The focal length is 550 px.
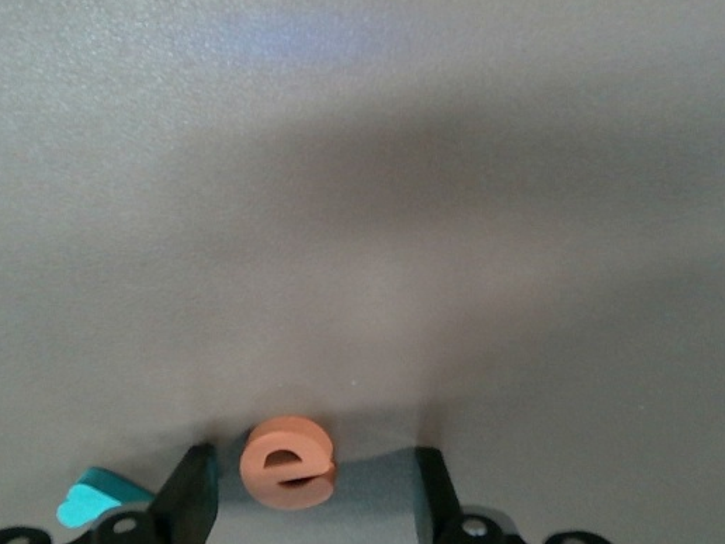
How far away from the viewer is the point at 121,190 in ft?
0.43

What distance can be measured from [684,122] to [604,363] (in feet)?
0.20

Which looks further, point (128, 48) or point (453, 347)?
point (453, 347)

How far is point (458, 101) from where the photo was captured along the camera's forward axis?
12.4cm

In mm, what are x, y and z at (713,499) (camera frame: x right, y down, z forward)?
(101, 65, 156)

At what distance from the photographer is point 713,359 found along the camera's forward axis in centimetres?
14.2

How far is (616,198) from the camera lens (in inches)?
5.12

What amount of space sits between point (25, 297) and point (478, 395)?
4.82 inches

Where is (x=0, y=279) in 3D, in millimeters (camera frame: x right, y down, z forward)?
(-94, 2, 139)

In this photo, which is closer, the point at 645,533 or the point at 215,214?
the point at 215,214

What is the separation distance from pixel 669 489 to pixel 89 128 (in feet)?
0.60

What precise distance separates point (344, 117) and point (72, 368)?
3.92 inches

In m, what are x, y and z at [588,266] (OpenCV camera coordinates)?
(0.056, -0.001, 0.135)

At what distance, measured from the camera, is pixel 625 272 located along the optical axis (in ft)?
0.44

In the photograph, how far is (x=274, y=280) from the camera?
5.42 inches

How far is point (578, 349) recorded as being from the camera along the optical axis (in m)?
0.14

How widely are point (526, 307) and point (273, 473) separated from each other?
0.08 m

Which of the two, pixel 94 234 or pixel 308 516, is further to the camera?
pixel 308 516

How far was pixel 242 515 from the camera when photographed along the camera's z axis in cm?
16.0

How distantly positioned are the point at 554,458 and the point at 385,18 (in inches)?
4.84

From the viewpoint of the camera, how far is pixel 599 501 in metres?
0.16
